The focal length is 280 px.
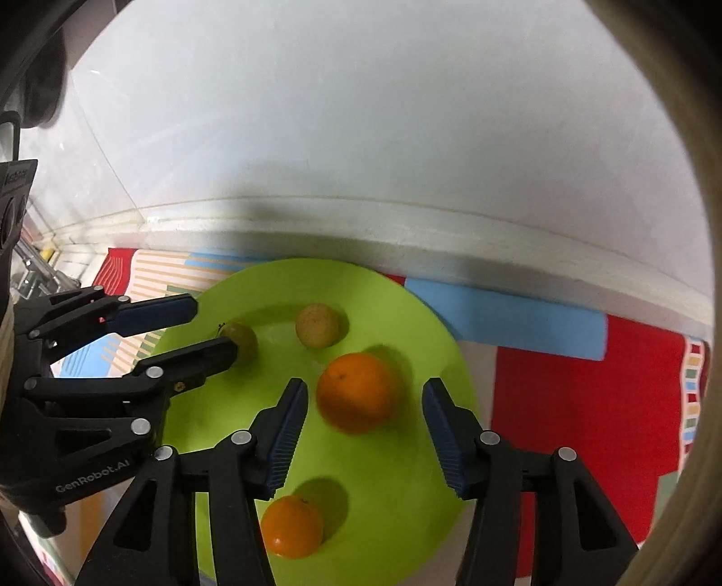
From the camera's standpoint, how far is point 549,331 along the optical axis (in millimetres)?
154

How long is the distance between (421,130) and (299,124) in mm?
63

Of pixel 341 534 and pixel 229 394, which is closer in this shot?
pixel 341 534

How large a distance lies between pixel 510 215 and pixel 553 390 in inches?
4.36

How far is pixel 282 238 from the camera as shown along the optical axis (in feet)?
0.590

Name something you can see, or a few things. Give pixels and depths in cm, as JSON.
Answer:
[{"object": "glossy orange", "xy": [358, 392], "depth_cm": 11.9}]

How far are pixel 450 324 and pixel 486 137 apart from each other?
0.364ft

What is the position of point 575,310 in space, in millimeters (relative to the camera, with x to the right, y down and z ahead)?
(146, 1, 153)

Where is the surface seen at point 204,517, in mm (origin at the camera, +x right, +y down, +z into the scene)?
(-94, 122, 107)

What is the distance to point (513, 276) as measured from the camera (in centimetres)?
15.4

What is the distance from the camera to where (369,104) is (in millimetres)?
103

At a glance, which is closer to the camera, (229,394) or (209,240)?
(229,394)

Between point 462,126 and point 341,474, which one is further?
point 341,474

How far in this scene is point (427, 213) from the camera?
0.152 meters

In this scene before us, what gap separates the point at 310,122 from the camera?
11.6 centimetres

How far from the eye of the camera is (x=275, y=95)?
0.104 meters

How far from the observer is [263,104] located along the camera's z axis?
4.28 inches

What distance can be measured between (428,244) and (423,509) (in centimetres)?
14.4
